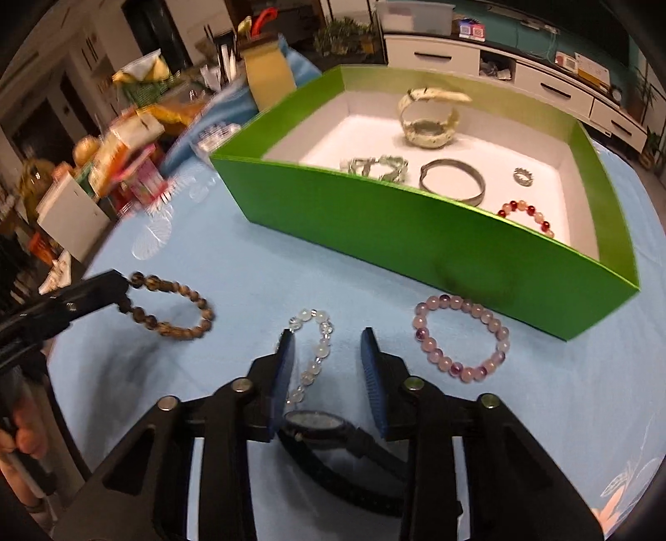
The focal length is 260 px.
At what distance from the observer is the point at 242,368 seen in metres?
0.148

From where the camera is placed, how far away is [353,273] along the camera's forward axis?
17.0 centimetres

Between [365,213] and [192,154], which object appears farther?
[192,154]

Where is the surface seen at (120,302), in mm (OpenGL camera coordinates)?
(-128, -19, -118)

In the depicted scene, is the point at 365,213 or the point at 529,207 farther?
the point at 529,207

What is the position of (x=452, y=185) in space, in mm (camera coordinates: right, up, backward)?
(105, 72, -191)

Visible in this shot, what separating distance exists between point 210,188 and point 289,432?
264mm

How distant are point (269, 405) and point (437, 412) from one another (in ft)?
0.170

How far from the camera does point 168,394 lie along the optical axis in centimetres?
14.5

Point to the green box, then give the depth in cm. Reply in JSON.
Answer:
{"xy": [416, 246], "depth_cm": 12.7}

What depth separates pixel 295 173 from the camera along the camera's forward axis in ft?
0.418

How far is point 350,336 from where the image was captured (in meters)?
0.147

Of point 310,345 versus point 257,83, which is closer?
point 310,345

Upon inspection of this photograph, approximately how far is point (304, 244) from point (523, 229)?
0.480 ft

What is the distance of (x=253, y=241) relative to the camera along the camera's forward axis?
0.203 m

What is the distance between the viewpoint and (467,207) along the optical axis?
0.089 metres

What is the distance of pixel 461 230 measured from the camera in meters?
0.100

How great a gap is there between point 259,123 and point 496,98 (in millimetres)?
229
